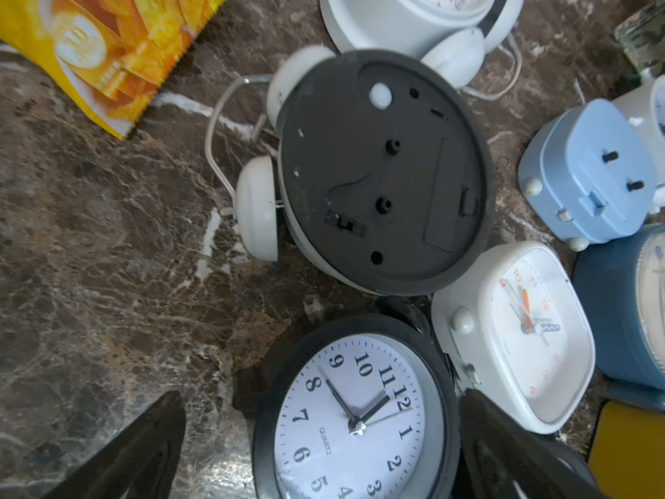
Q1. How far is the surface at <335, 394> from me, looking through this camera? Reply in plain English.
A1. Depth: 138 mm.

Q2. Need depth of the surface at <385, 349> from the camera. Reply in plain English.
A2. I'd say 144 mm.

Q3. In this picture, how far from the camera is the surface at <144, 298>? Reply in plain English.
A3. Somewhere near 141 mm.

